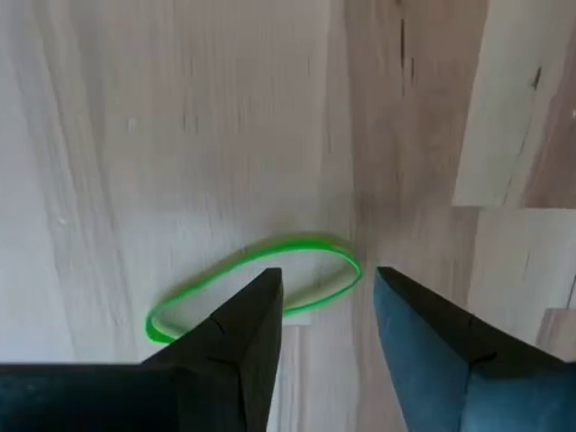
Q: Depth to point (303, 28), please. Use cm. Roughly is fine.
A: 11
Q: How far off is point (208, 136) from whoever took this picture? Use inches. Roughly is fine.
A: 5
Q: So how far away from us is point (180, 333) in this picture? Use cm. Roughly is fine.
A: 14
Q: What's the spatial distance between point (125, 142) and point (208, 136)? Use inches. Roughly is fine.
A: 1
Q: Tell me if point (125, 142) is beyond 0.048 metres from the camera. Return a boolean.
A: true
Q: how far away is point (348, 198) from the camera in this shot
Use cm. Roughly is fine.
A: 13
